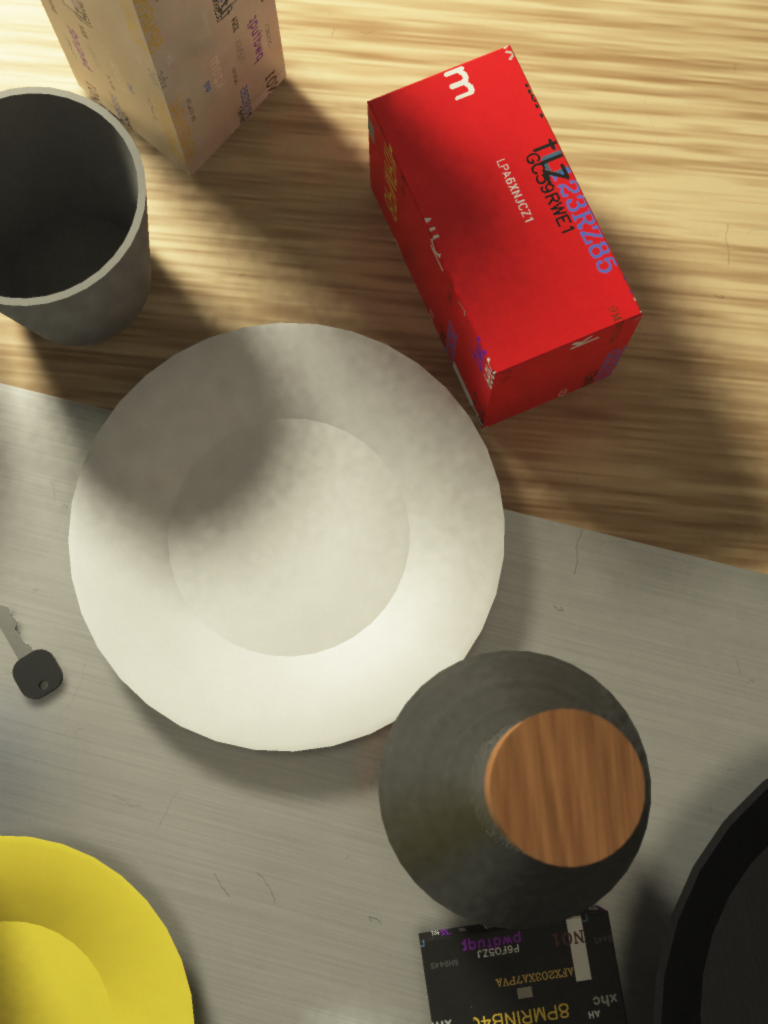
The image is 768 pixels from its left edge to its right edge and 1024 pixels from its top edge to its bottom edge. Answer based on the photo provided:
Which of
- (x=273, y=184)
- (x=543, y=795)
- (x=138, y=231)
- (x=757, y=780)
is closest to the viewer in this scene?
(x=543, y=795)

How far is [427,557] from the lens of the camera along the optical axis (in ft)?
1.85

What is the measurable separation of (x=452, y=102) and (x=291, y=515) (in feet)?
0.60

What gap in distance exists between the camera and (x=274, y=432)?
0.58 meters

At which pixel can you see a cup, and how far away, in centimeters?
(70, 218), 59.9 centimeters

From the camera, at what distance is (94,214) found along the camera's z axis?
0.60m

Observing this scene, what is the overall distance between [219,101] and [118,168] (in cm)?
6.2

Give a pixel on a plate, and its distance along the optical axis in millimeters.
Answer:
[285, 536], 569 millimeters

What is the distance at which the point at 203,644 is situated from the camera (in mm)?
557

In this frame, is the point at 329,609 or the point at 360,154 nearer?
the point at 329,609

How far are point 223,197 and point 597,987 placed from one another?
0.37 meters

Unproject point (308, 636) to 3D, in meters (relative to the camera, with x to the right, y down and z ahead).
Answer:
(-0.032, 0.053, 0.560)

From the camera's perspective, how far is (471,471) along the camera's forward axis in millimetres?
563

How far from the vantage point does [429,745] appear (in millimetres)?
345

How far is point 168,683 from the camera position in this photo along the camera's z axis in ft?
1.79

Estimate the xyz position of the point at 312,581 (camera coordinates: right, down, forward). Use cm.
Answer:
(-3.0, 3.0, 56.5)

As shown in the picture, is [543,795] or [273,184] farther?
[273,184]

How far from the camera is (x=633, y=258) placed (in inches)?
23.54

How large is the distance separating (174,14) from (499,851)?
0.34 metres
